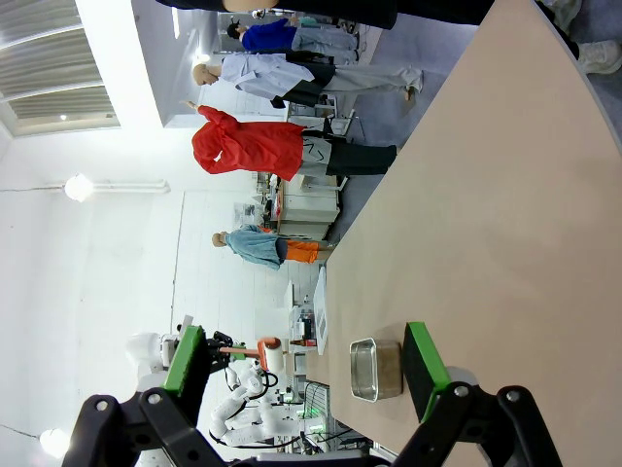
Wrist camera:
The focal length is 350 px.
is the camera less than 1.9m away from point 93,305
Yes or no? no
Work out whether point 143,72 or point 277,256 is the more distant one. point 277,256
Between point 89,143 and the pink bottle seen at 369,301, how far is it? not visible
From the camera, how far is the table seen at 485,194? 0.4m
